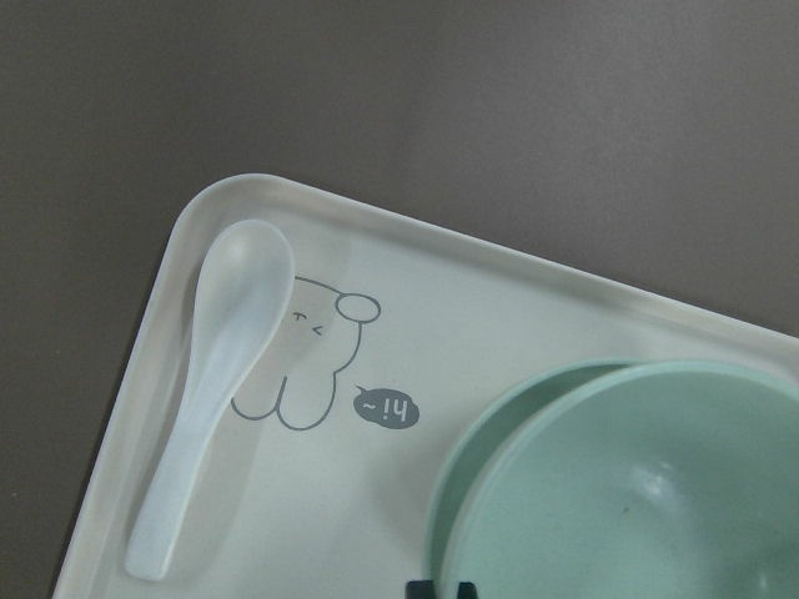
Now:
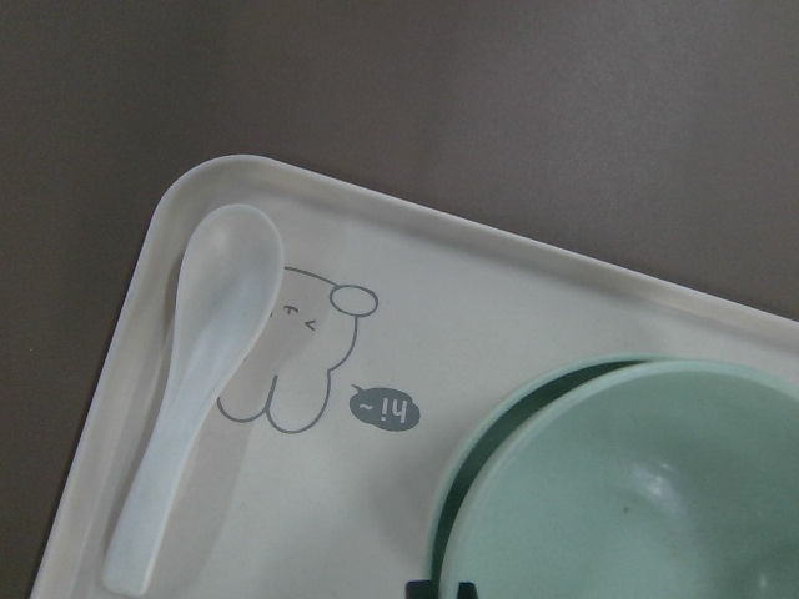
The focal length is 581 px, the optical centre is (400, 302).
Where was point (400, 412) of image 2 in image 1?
[400, 411]
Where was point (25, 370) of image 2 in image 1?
[54, 370]
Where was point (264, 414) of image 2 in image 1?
[274, 413]
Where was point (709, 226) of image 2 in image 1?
[689, 240]
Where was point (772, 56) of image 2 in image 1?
[749, 82]
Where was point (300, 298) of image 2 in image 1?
[308, 306]
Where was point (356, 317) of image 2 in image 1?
[360, 323]
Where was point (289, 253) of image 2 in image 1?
[299, 265]
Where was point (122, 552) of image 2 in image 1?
[144, 539]
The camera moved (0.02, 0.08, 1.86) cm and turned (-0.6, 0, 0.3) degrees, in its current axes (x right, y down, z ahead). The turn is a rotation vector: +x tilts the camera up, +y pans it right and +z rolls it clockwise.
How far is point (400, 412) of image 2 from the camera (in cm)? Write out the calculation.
Match in image 1: (400, 411)
Lens distortion: small
Without the rotation = (400, 411) rotated by (0.6, 0, -0.3) degrees = (401, 405)
Disparity in y = 405 − 412 = -7 px, too small to triangulate
Estimated depth ≈ 23.2 cm
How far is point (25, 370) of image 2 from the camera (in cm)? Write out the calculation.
Match in image 1: (54, 370)
Lens distortion: small
Without the rotation = (54, 370) rotated by (0.6, 0, -0.3) degrees = (55, 366)
Disparity in x = 55 − 25 = 30 px
Pixels from centre = 55 − 400 = -345 px
Depth = (focal length × move right − pixels from centre × move ahead) ÷ disparity = (581 × 0.02 − (-345) × 1.86) ÷ 30 = (11.62 − (-641.7)) ÷ 30 = 653.32 ÷ 30 = 21.8 cm
